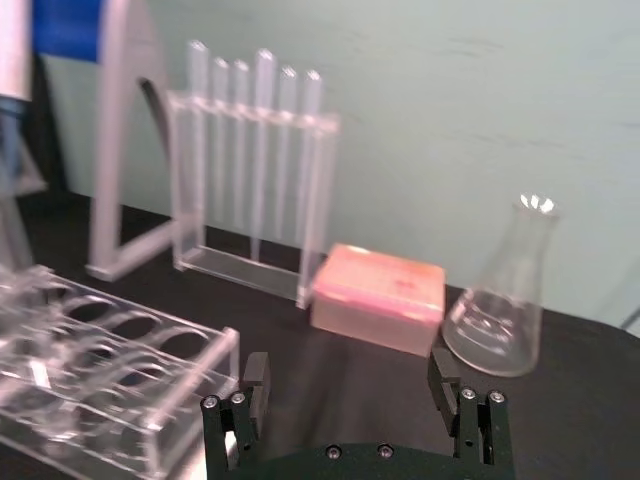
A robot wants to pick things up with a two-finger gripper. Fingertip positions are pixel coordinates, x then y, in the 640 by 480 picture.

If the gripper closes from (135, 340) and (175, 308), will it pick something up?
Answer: Yes

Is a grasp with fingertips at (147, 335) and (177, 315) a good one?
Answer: Yes

